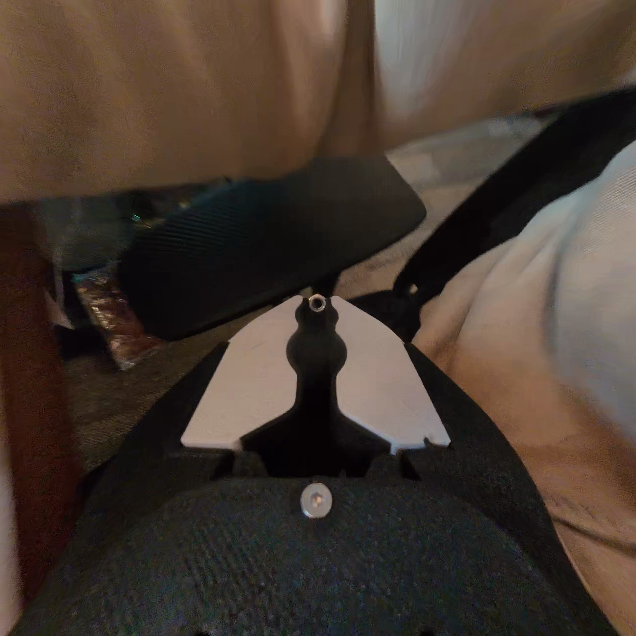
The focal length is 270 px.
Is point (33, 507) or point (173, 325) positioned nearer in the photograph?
point (33, 507)

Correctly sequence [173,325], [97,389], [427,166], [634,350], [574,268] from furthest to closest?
1. [427,166]
2. [97,389]
3. [173,325]
4. [574,268]
5. [634,350]

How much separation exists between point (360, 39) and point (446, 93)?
0.135ft

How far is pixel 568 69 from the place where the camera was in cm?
9.7

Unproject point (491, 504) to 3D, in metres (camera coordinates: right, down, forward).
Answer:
(0.034, 0.037, 0.053)

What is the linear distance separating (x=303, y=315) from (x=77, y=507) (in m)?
0.098

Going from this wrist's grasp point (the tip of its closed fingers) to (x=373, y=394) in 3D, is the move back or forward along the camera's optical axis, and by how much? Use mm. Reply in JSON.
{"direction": "back", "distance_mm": 69}

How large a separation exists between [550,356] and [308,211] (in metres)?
0.167

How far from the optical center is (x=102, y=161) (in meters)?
0.090

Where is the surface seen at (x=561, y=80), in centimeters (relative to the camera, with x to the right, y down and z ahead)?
(9.4, -9.1, 10.3)

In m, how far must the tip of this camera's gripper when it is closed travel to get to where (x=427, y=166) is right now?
1.372

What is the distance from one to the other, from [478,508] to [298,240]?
0.559ft

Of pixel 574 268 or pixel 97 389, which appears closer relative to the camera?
pixel 574 268

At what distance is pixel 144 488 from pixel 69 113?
99 millimetres

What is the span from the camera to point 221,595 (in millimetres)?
39

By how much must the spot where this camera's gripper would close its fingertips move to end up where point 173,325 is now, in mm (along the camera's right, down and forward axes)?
(-81, 13, 5)

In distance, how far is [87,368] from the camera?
72.7 cm

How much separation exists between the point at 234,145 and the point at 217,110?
0.014 m

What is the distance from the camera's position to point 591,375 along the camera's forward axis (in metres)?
0.107

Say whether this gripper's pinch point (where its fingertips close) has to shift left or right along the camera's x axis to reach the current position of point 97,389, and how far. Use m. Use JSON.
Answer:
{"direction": "left", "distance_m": 0.589}

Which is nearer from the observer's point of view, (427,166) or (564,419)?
(564,419)

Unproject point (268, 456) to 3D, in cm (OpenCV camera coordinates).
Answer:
(-1.3, 3.7, 7.2)

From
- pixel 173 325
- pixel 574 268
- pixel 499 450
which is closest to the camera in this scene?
pixel 499 450

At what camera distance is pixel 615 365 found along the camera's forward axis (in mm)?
97

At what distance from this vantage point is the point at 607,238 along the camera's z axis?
0.104m

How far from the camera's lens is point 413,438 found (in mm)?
65

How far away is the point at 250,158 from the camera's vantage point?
0.112m
